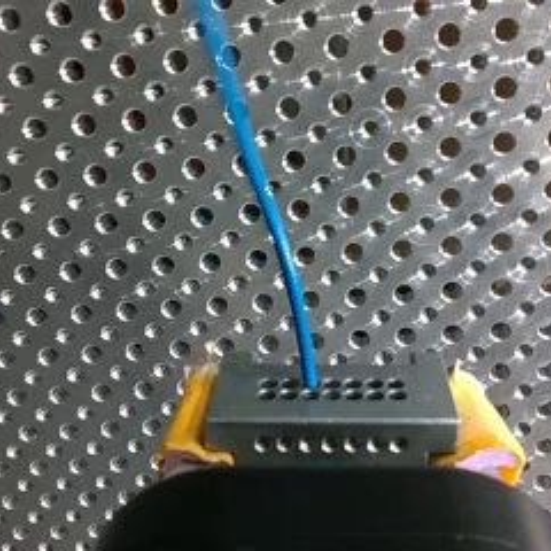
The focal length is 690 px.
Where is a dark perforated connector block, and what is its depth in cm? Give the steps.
Location: (377, 418)
Endpoints: (210, 409), (455, 409)
Size in the image = 455 - 210 = 245 px
Physical size ~ 4.0 cm
Distance from the camera = focal length * physical size / size in the image = 690 * 4.0 / 245 = 11.3 cm
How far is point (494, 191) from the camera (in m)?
0.276
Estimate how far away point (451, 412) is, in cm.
11.1
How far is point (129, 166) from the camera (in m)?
0.275
